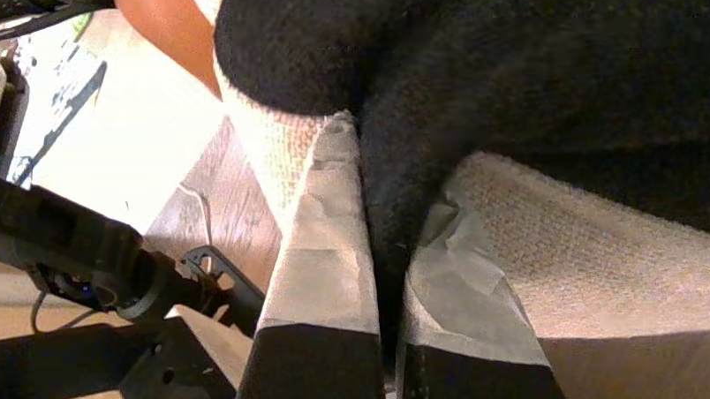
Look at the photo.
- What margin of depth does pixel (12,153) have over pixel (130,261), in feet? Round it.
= 7
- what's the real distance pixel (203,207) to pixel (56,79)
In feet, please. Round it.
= 5
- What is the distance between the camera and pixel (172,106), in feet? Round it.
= 6
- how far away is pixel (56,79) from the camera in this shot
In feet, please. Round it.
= 9
